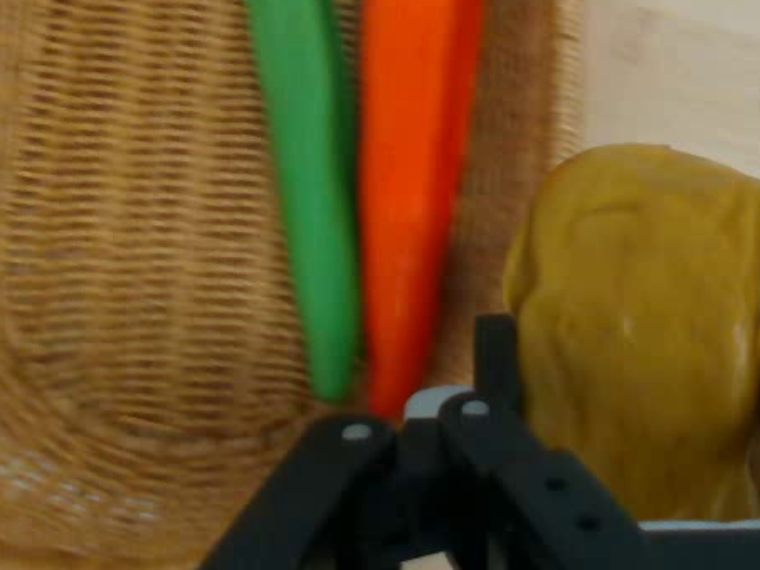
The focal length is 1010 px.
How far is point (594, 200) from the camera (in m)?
0.186
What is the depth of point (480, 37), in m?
0.365
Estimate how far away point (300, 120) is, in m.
0.347
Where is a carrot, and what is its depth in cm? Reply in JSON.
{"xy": [426, 4], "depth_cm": 34.7}
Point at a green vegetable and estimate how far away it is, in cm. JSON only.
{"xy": [305, 81], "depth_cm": 35.1}
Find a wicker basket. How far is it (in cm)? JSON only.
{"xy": [123, 390], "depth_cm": 35.5}
